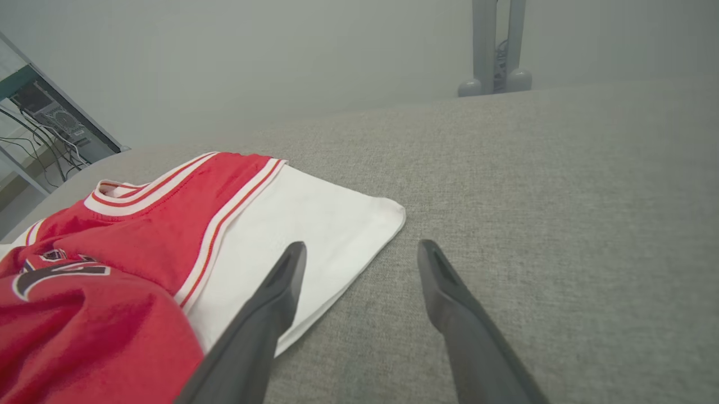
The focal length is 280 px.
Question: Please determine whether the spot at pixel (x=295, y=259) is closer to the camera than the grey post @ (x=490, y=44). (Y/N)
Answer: Y

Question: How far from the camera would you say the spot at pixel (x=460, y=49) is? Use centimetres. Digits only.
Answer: 43.6

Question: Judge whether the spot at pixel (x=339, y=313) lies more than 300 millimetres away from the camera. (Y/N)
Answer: N

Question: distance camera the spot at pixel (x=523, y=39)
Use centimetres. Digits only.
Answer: 41.3

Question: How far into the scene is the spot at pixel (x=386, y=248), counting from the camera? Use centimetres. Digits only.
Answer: 14.4

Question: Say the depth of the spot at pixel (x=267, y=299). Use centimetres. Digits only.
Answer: 7.4

